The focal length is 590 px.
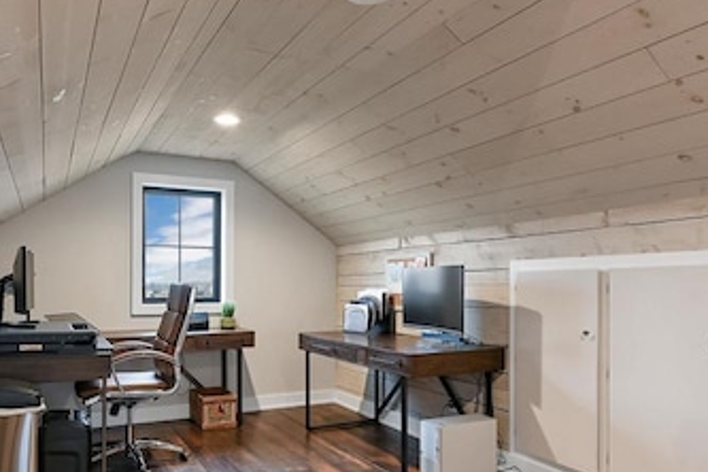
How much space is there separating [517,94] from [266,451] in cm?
269

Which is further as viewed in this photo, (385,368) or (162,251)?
(162,251)

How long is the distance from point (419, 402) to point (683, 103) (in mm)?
2701

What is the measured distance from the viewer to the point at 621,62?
2.21 meters

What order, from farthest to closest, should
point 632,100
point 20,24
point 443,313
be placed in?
point 443,313
point 632,100
point 20,24

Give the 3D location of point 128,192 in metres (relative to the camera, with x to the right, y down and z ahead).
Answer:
(-1.82, -0.34, 4.66)

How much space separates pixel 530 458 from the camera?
133 inches

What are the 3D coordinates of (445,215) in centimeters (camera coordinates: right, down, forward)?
(58, -11, 390)

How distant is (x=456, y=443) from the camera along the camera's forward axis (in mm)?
3229

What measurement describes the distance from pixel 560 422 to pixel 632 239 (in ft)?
3.40

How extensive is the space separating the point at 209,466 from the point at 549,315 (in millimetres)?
2200

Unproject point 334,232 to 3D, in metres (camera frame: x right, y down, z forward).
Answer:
(-0.19, -0.01, 5.33)

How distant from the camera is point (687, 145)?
245 centimetres

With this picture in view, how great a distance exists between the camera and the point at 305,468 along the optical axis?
348 cm

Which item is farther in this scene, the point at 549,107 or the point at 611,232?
the point at 611,232

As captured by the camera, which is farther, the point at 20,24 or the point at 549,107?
the point at 549,107

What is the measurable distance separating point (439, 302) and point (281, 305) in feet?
6.37

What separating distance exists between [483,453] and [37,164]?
2.88 metres

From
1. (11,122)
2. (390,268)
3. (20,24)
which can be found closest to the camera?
(20,24)

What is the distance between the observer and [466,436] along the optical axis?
3.27 m

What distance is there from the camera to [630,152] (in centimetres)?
262

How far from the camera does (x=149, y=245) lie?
4837mm

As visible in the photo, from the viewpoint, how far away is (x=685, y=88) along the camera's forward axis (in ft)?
7.19
